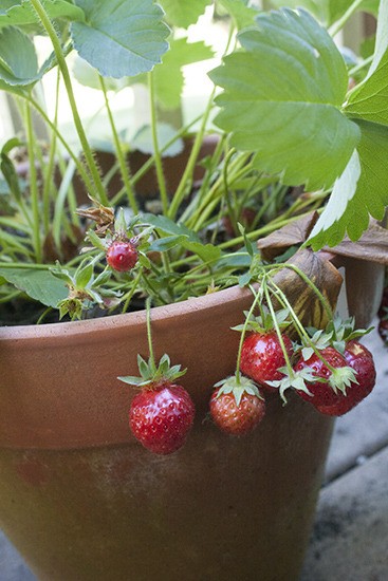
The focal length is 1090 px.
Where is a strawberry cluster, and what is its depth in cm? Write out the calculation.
Location: (297, 371)
Endpoints: (213, 394), (371, 354)
Size in the image = √((371 − 213)² + (394 − 354)²) = 163 px
Actual size ≈ 5.7 cm
Depth = focal length × actual size / size in the image = 1090 × 5.7 / 163 = 38.1 cm
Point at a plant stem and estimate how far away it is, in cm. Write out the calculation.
Location: (33, 187)
Endpoints: (26, 102), (39, 261)
Size in the image = √((39 − 26)² + (261 − 102)²) = 160 px
Actual size ≈ 7.6 cm
Depth = focal length × actual size / size in the image = 1090 × 7.6 / 160 = 51.8 cm
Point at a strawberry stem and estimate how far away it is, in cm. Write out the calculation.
Location: (245, 328)
Endpoints: (236, 382), (260, 286)
Size in the image = √((260 − 236)² + (382 − 286)²) = 99 px
Actual size ≈ 3.5 cm
Depth = focal length × actual size / size in the image = 1090 × 3.5 / 99 = 38.5 cm
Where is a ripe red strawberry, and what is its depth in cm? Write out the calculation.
Location: (362, 377)
Endpoints: (338, 415), (366, 348)
Size in the image = √((366 − 338)² + (415 − 348)²) = 73 px
Actual size ≈ 2.6 cm
Depth = focal length × actual size / size in the image = 1090 × 2.6 / 73 = 38.8 cm
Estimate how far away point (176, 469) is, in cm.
43.0
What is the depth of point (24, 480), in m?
0.438
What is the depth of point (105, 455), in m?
0.420
